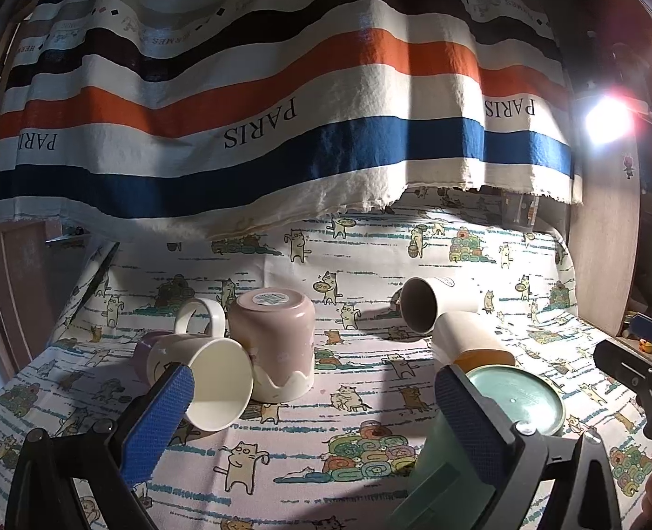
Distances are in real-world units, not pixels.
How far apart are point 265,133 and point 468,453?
0.398 meters

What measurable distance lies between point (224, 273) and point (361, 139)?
28.0 centimetres

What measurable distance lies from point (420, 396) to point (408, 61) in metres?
0.466

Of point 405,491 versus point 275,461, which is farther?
point 275,461

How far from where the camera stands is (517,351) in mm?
322

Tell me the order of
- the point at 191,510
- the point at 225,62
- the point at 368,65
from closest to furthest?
the point at 191,510
the point at 368,65
the point at 225,62

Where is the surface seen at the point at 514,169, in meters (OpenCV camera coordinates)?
(0.358, -0.184, 0.434)

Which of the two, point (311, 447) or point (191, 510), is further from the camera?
point (311, 447)

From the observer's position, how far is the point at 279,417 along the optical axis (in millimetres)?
226

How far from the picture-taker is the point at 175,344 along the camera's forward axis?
0.660 ft

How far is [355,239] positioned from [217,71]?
34.8 centimetres

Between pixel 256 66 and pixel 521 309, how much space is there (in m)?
0.634

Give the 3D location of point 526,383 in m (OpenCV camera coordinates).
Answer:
(0.124, 0.070, 0.132)

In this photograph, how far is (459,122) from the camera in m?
0.361

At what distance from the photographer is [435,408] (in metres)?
0.235

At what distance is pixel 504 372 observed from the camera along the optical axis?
14.5 centimetres

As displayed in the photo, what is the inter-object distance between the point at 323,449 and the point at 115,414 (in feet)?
0.660

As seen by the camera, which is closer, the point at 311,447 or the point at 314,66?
the point at 311,447

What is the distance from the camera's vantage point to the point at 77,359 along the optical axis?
10.27 inches

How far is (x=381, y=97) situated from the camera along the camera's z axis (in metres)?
0.314

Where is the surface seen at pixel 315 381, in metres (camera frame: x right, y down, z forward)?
(-0.010, 0.122, 0.284)

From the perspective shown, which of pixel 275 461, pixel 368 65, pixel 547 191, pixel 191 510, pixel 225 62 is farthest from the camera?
pixel 547 191

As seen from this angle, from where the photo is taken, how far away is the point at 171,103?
0.353 metres
